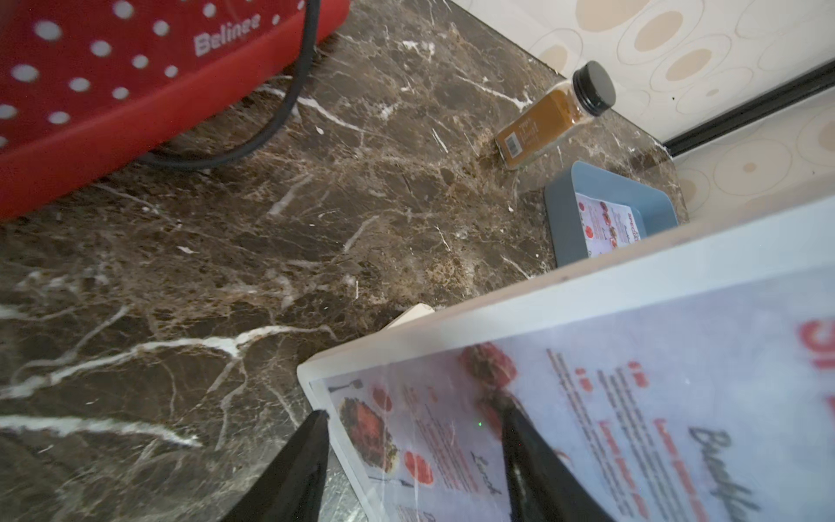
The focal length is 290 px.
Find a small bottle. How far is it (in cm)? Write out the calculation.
Location: (581, 96)
Edges: (541, 98), (568, 136)
Size in the image = √((568 − 541)² + (136 − 98)²) = 47 px
Physical size ≈ 4.2 cm
Distance = focal length × physical size ÷ size in the image = 290 × 4.2 ÷ 47 = 25.9 cm
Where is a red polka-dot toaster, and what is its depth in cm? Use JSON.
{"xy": [117, 73], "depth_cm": 12.3}
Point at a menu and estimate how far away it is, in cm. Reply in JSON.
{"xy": [676, 399], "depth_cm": 6.5}
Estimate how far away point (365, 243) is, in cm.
22.4
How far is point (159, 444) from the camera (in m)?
0.143
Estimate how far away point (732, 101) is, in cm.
57.6
